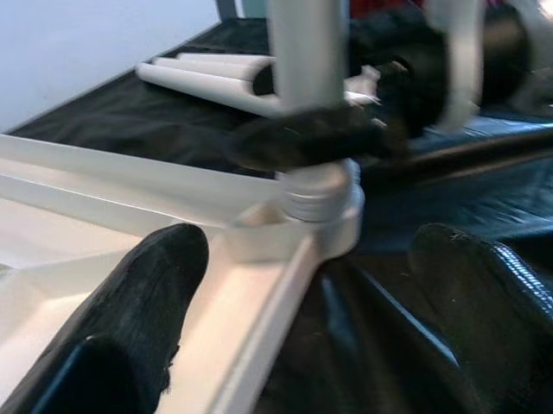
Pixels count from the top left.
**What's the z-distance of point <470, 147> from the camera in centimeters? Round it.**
~27 centimeters

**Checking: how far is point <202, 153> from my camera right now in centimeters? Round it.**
~31 centimeters

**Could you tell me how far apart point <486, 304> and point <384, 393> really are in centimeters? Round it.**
~10 centimeters

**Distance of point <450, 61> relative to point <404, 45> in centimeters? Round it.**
~2 centimeters

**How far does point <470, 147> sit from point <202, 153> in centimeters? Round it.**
~22 centimeters

